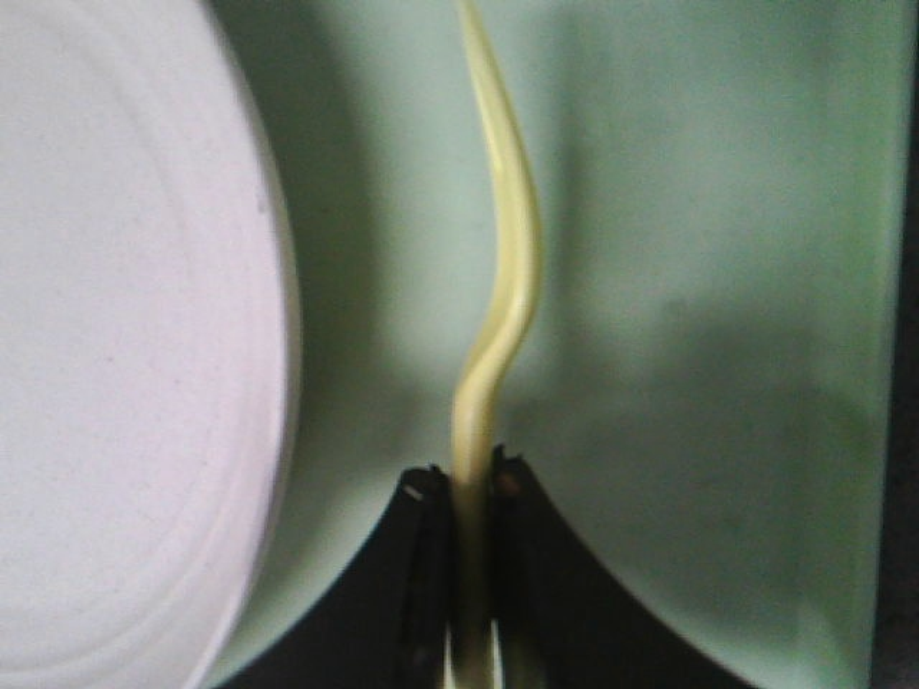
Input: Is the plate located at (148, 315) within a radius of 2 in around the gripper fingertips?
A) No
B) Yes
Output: A) No
